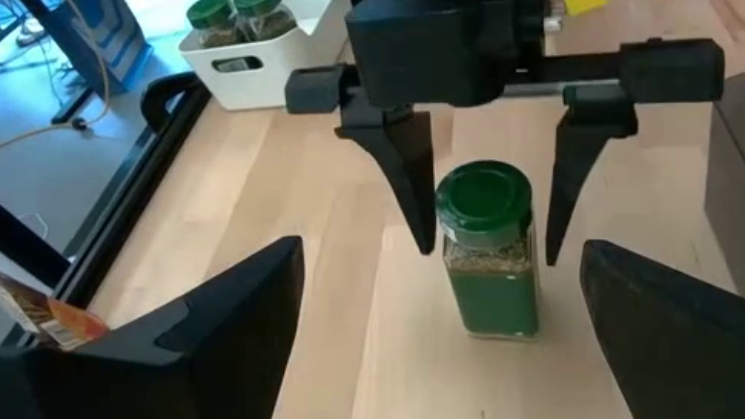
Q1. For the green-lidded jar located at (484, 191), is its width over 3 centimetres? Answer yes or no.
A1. Yes.

